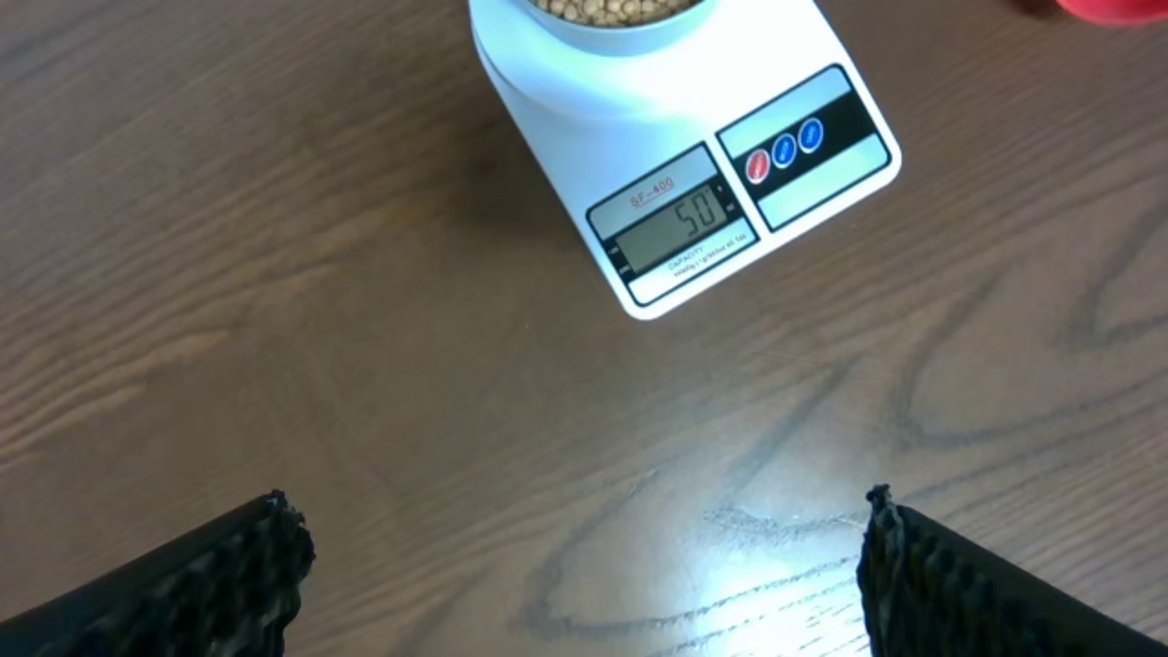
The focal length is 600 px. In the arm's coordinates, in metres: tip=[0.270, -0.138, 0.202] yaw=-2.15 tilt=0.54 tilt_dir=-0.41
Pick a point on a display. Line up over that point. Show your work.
Display: at (690, 216)
Spot straight below the gripper: (625, 426)
Offset right in the picture ≈ 0.031 m
Offset up in the picture ≈ 0.102 m
Picture right, in the arm's axes = (cos(yaw), sin(yaw)) = (cos(-2.15), sin(-2.15)) = (-0.547, -0.837)
Picture up, in the arm's axes = (-sin(yaw), cos(yaw)) = (0.837, -0.547)
Move = offset right × picture right + offset up × picture up = 0.031 × (-0.547, -0.837) + 0.102 × (0.837, -0.547) = (0.068, -0.082) m
New position = tip + move = (0.270, -0.138) + (0.068, -0.082) = (0.338, -0.220) m
Distance to move = √(0.068² + (-0.082)²) = 0.107 m
Lined up already (within 0.02 m)? 0.107 ≥ 0.02, so no
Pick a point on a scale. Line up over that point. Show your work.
Scale: at (699, 119)
Spot straight below the gripper: (625, 426)
Offset right in the picture ≈ 0.035 m
Offset up in the picture ≈ 0.147 m
Picture right, in the arm's axes = (cos(yaw), sin(yaw)) = (cos(-2.15), sin(-2.15)) = (-0.547, -0.837)
Picture up, in the arm's axes = (-sin(yaw), cos(yaw)) = (0.837, -0.547)
Move = offset right × picture right + offset up × picture up = 0.035 × (-0.547, -0.837) + 0.147 × (0.837, -0.547) = (0.104, -0.110) m
New position = tip + move = (0.270, -0.138) + (0.104, -0.110) = (0.374, -0.248) m
Distance to move = √(0.104² + (-0.110)²) = 0.151 m
Lined up already (within 0.02 m)? 0.151 ≥ 0.02, so no
